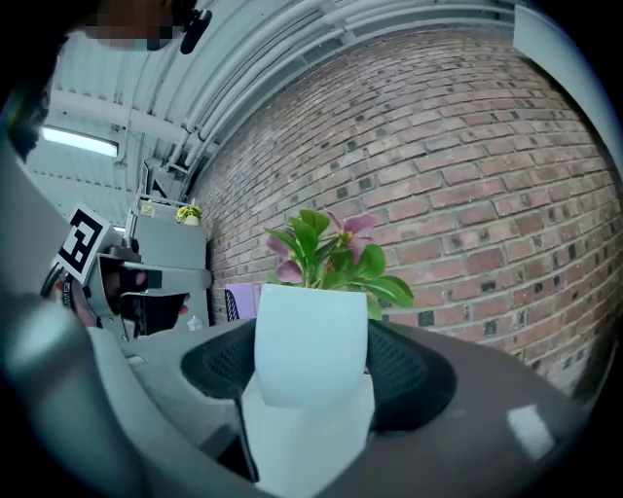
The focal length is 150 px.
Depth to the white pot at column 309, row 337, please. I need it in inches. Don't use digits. three inches
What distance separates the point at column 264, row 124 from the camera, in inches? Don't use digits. thirty-three inches
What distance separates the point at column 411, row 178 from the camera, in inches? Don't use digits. fourteen inches
